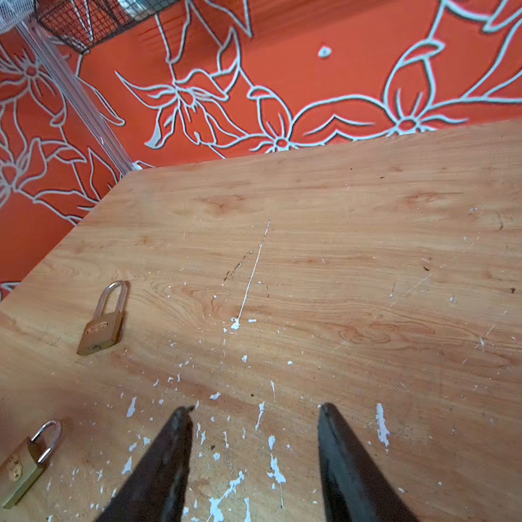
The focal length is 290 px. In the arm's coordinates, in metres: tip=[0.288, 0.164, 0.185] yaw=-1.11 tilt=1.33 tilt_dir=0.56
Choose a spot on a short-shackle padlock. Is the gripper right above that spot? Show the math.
Short-shackle padlock: pixel (26, 466)
Where the gripper would land: (344, 514)
Gap right in the picture ≈ -0.315 m
Gap up in the picture ≈ 0.052 m
Picture right, in the arm's axes = (cos(yaw), sin(yaw)) = (cos(-1.11), sin(-1.11)) = (0.445, -0.896)
Picture up, in the arm's axes = (-sin(yaw), cos(yaw)) = (0.896, 0.445)
Move = gap right × picture right + gap up × picture up = -0.315 × (0.445, -0.896) + 0.052 × (0.896, 0.445) = (-0.094, 0.305) m
Goal = tip + move = (0.288, 0.164) + (-0.094, 0.305) = (0.194, 0.469) m
Distance to move = √((-0.094)² + 0.305²) = 0.319 m
Lined up (within 0.02 m)? 0.319 ≥ 0.02, so no
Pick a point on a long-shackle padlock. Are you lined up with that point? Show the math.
Long-shackle padlock: pixel (103, 325)
Where the gripper would land: (344, 514)
Gap right in the picture ≈ -0.288 m
Gap up in the picture ≈ 0.208 m
Picture right, in the arm's axes = (cos(yaw), sin(yaw)) = (cos(-1.11), sin(-1.11)) = (0.445, -0.896)
Picture up, in the arm's axes = (-sin(yaw), cos(yaw)) = (0.896, 0.445)
Move = gap right × picture right + gap up × picture up = -0.288 × (0.445, -0.896) + 0.208 × (0.896, 0.445) = (0.058, 0.351) m
Goal = tip + move = (0.288, 0.164) + (0.058, 0.351) = (0.346, 0.515) m
Distance to move = √(0.058² + 0.351²) = 0.356 m
Lined up (within 0.02 m)? 0.356 ≥ 0.02, so no
